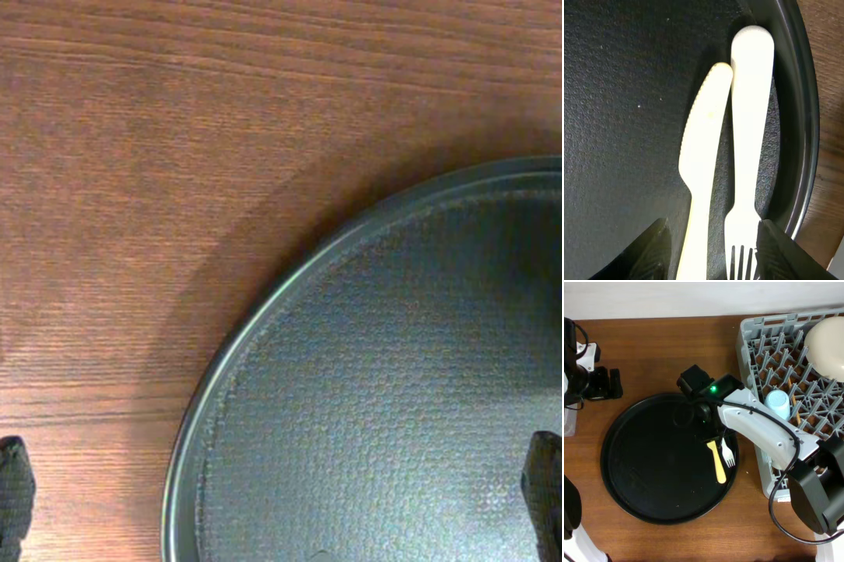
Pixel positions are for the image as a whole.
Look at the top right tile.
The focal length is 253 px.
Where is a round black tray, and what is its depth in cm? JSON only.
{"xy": [583, 117], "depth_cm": 14.7}
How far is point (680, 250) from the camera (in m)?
0.175
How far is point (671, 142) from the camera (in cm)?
15.4
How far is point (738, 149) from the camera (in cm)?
14.5
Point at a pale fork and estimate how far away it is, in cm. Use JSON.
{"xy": [751, 117], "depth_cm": 13.8}
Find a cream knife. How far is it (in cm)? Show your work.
Position in the image: (703, 133)
Edges: (678, 168), (714, 173)
Apparent span = √((714 − 678)² + (173 − 168)²) = 36 px
Actual span ≈ 2.2 cm
Distance = focal length × actual span ÷ apparent span = 253 × 2.2 ÷ 36 = 15.5 cm
